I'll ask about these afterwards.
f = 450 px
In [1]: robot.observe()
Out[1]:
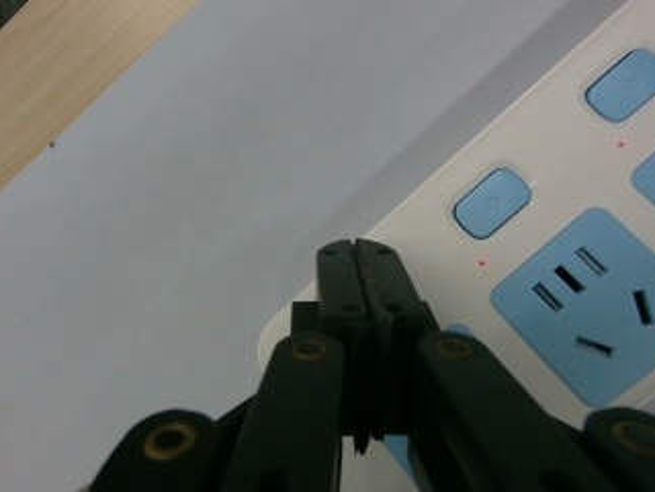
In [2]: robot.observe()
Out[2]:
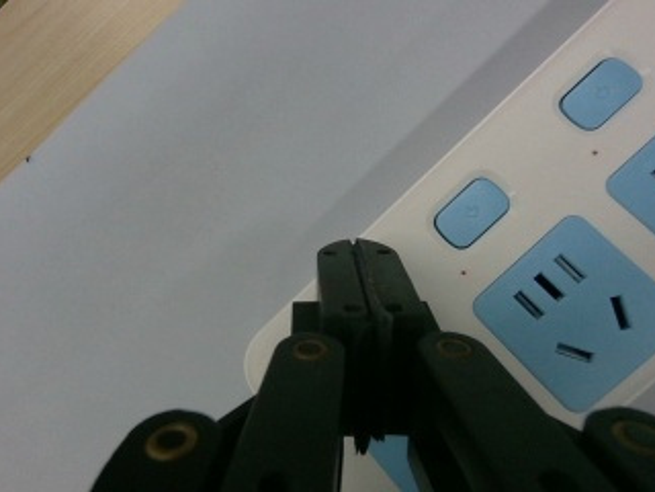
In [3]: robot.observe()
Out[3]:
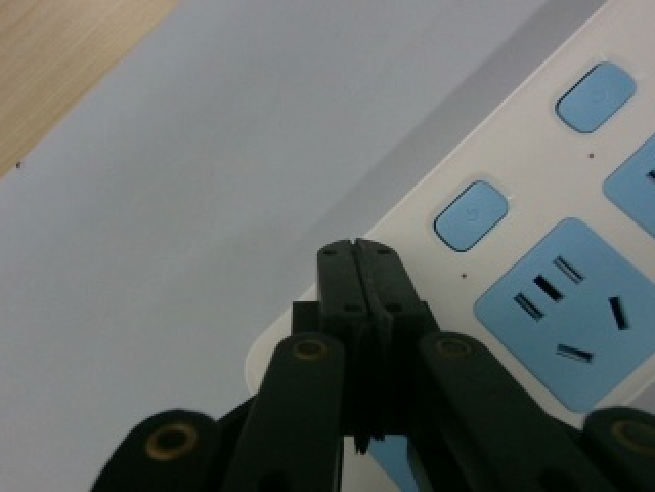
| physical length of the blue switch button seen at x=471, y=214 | 1.8 centimetres |
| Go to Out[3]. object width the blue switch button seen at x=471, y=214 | 1.1 centimetres |
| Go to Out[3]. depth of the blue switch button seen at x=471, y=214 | 11.2 centimetres |
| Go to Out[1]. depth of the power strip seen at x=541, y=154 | 10.9 centimetres |
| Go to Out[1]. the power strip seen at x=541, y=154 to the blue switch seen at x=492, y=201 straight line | 1.6 centimetres |
